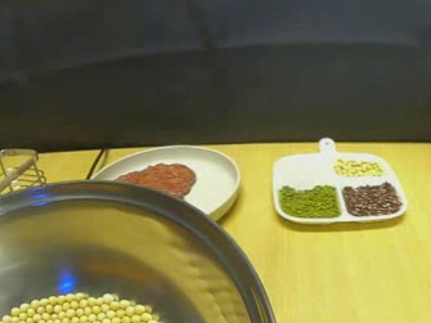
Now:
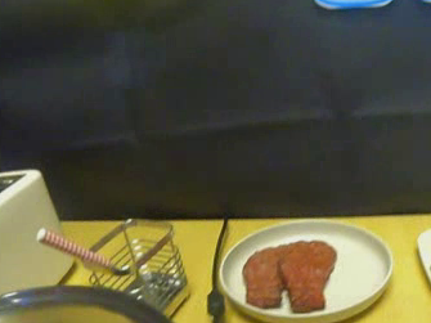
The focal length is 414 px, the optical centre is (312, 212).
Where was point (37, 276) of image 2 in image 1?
out of view
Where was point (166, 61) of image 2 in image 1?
[53, 4]
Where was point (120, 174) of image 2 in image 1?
[13, 113]
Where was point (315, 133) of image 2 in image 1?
[183, 66]
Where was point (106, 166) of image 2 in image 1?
[1, 106]
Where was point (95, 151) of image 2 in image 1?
out of view
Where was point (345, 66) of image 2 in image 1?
[212, 2]
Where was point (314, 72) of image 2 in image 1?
[183, 9]
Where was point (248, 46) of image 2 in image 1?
out of view
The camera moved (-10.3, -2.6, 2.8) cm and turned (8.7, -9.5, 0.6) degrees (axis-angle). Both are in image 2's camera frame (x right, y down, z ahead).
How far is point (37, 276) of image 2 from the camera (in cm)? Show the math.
Same point in image 1: out of view, so can't triangulate
Depth by eye ≈ 44.8 cm
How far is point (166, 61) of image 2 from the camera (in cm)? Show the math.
Same point in image 1: (53, 4)
Lens distortion: too large to triangulate
Depth by eye ≈ 55.9 cm
